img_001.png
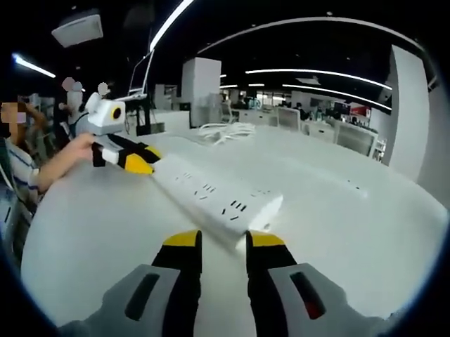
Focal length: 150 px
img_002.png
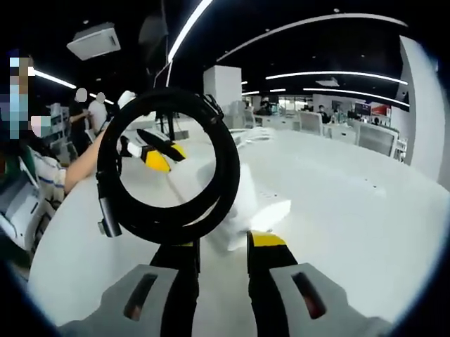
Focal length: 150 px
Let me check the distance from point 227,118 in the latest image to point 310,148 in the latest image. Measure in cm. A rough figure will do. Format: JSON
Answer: {"estimate_cm": 410}
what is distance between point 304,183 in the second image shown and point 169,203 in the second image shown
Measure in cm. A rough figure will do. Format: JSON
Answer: {"estimate_cm": 23}
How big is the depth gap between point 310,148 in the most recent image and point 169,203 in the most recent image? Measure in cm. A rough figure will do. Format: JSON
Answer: {"estimate_cm": 28}
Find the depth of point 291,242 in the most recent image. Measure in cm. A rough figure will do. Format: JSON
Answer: {"estimate_cm": 13}
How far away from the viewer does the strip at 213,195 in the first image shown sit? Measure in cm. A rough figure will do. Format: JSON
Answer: {"estimate_cm": 16}
